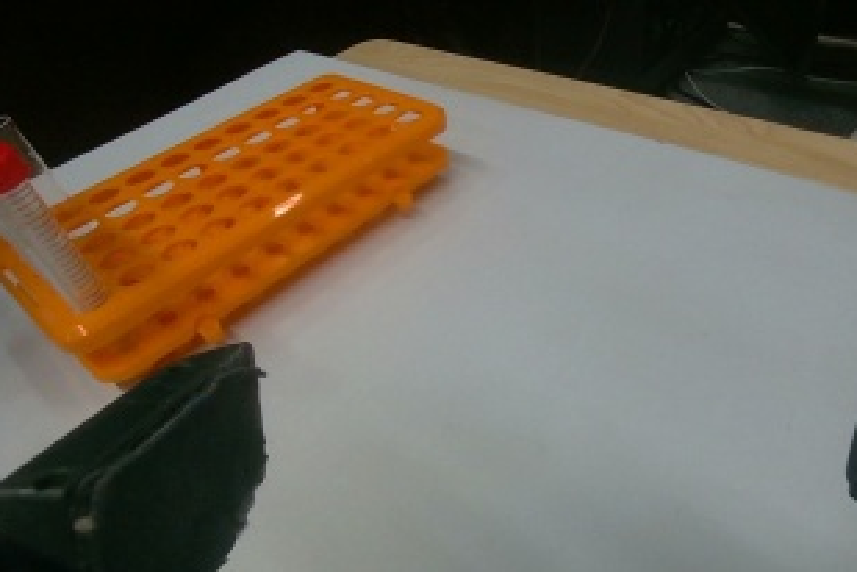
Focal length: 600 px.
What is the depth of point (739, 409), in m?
0.25
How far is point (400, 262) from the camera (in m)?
0.34
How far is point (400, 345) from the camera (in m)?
0.30
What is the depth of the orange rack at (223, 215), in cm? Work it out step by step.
True size ≈ 23.5 cm
Edges: (38, 322), (442, 120)
Apparent size = √((442 - 38)² + (322 - 120)²) = 452 px
Distance = focal length × true size / apparent size = 600 × 23.5 / 452 = 31.2 cm
